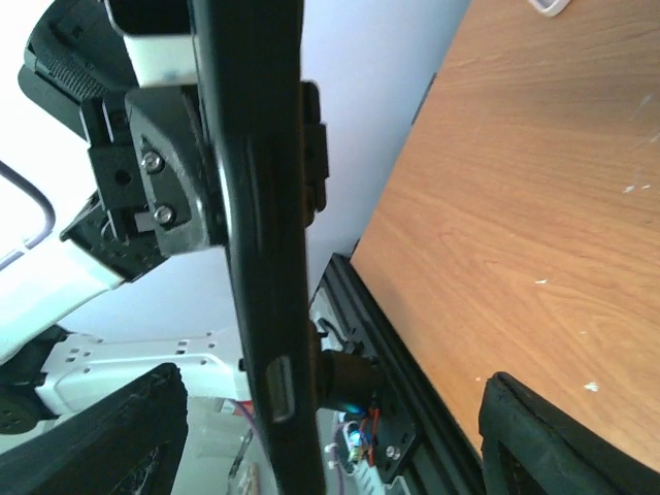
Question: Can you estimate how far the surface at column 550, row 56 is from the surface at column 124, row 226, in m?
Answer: ~0.385 m

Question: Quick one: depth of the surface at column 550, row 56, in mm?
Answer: ~365 mm

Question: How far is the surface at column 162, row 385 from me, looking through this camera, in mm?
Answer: ~84 mm

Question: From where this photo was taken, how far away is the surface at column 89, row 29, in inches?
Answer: ~8.1 in

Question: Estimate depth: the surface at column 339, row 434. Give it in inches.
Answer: ~19.4 in

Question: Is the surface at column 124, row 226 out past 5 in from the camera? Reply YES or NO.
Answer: YES

